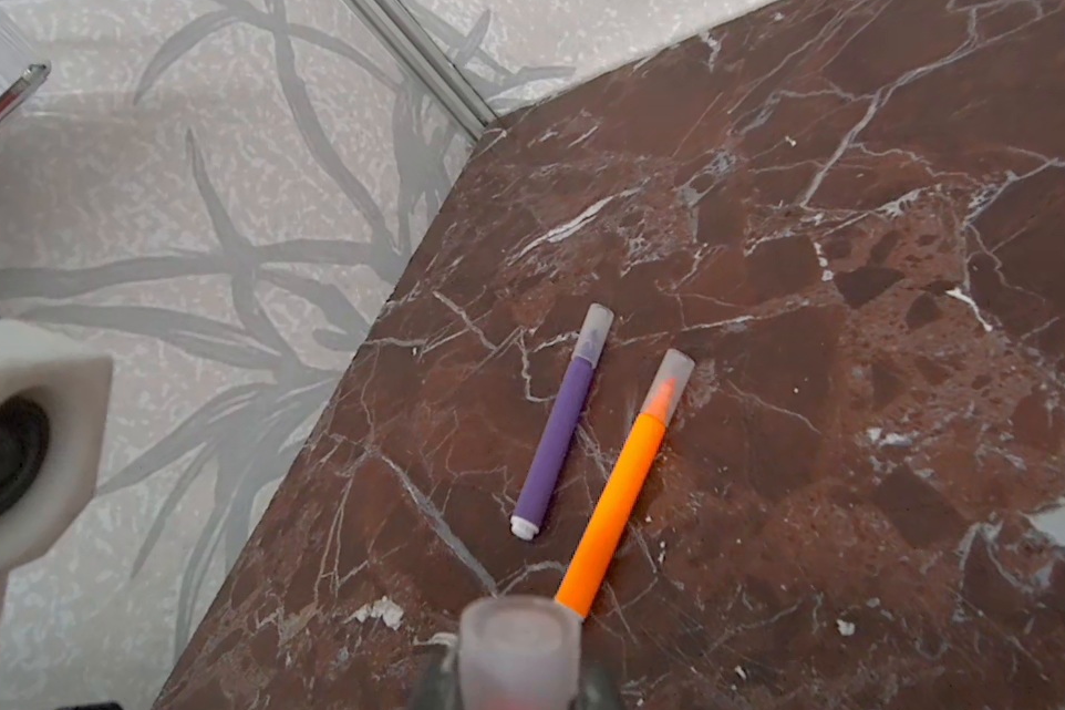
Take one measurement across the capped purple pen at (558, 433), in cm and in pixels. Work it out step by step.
Physical size ≈ 13.6 cm
Opposite edges: (520, 539), (605, 308)
Size in pixels = √((605 - 520)² + (539 - 308)²) = 246 px
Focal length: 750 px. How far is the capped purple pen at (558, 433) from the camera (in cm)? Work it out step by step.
Distance from the camera = focal length × physical size / size in pixels = 750 × 13.6 / 246 = 41.5 cm
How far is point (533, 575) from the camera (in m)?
0.377
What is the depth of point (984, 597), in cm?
24.0
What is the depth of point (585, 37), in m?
0.722
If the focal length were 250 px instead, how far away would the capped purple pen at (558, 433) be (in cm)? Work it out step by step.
Distance from the camera = focal length × physical size / size in pixels = 250 × 13.6 / 246 = 13.8 cm
